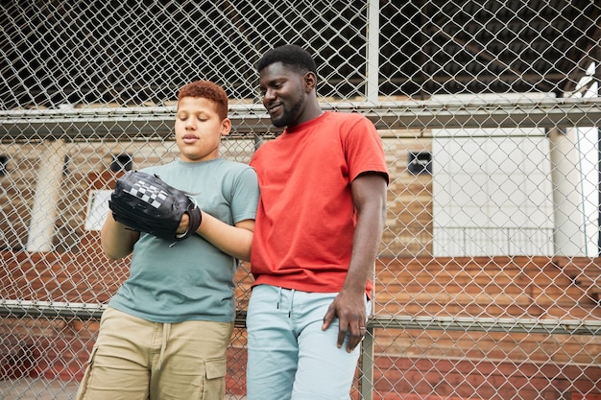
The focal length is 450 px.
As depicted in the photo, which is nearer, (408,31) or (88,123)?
(88,123)

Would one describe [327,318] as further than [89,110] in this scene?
No

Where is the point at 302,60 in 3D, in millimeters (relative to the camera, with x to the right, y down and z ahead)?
(9, -538, 1758)

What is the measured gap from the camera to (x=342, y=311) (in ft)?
4.54

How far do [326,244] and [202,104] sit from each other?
0.79 meters

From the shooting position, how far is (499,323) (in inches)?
75.0

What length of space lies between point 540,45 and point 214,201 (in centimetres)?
838

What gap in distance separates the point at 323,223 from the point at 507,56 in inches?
330

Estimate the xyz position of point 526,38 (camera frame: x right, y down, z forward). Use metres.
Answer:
(3.96, -2.82, 7.95)

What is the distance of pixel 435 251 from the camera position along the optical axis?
11047 millimetres

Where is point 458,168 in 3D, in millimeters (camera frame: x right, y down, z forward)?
(3822, -767, 11000)

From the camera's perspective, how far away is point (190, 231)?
62.2 inches

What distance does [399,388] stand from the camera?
4680 mm

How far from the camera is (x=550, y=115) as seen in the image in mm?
2100

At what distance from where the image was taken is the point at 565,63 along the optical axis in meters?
8.48

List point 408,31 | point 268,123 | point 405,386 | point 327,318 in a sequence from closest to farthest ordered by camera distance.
point 327,318
point 268,123
point 405,386
point 408,31

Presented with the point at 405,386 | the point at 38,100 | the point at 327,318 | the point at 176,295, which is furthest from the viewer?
the point at 38,100

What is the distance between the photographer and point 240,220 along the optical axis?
1.72 meters

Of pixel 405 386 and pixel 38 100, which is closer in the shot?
pixel 405 386

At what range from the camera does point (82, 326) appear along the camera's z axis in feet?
20.0

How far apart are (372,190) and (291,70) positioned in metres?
0.58

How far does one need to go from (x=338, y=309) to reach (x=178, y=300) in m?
0.61

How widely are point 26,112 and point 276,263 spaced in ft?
5.99
